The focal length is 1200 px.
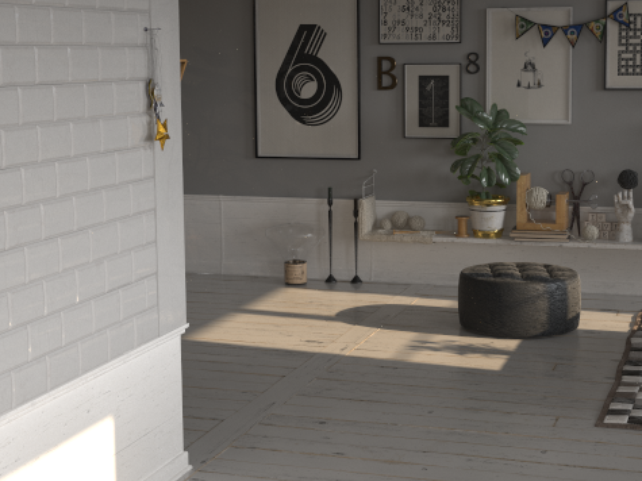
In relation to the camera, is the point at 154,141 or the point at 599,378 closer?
the point at 154,141

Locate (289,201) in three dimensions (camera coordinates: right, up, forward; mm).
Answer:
(-228, 286, 8836)

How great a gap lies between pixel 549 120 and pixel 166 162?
13.9 feet

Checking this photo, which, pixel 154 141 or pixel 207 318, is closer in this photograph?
pixel 154 141

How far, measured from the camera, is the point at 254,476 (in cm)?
474

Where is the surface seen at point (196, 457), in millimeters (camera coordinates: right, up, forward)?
(-508, -888, 4966)

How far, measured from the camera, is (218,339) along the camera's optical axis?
7.00 metres

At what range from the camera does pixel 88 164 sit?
3.97m

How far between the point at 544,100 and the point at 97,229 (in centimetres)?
474

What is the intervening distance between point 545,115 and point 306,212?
1.91 metres

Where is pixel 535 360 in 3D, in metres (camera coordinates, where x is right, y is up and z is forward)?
(1.16, -0.64, 6.44)

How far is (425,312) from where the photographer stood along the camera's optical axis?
25.1ft

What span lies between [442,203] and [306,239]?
1.00 m

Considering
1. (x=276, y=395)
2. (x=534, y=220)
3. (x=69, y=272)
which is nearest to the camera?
(x=69, y=272)

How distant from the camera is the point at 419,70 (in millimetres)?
8363

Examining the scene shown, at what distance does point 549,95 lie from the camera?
8088 mm

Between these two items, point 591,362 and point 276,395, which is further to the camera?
point 591,362

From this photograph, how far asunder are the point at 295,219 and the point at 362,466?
4.18m

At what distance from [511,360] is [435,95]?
2.53 meters

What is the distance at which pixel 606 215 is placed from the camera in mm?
8042

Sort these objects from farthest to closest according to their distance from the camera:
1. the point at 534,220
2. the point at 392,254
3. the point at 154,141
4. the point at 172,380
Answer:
the point at 392,254 → the point at 534,220 → the point at 172,380 → the point at 154,141

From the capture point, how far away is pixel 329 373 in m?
6.22

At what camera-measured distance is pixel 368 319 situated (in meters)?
7.46
